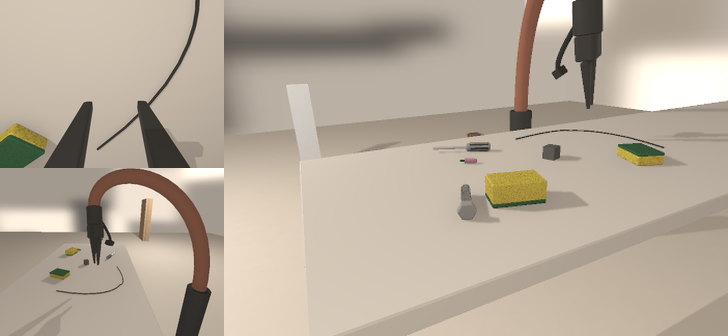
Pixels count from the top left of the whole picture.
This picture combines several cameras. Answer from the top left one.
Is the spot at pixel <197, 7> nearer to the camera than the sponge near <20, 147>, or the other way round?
The spot at pixel <197, 7>.

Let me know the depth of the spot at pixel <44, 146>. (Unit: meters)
0.238 m.

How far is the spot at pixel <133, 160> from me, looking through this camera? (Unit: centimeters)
33.3 cm.

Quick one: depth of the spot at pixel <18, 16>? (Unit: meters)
0.150 m.

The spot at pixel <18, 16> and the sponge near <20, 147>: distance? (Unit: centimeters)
17.0 cm.

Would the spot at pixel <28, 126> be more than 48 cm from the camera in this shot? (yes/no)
No.

